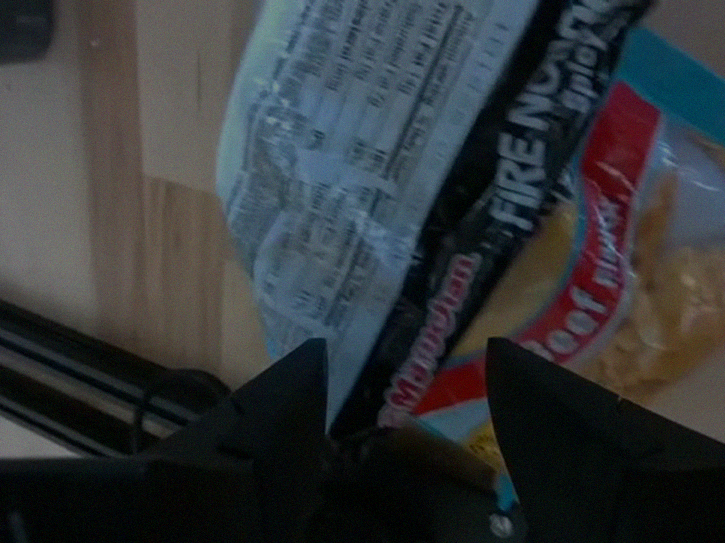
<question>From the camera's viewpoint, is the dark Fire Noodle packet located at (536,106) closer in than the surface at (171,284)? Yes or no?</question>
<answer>Yes</answer>
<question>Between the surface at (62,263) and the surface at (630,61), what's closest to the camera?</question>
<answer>The surface at (630,61)</answer>
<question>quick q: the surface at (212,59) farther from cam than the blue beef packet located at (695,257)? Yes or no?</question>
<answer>Yes</answer>
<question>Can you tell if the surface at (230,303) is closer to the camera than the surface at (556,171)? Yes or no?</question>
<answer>No</answer>
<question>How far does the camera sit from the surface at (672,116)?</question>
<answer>11.5 cm</answer>
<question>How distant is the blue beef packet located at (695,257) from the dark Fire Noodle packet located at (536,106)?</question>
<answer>5.2 cm</answer>
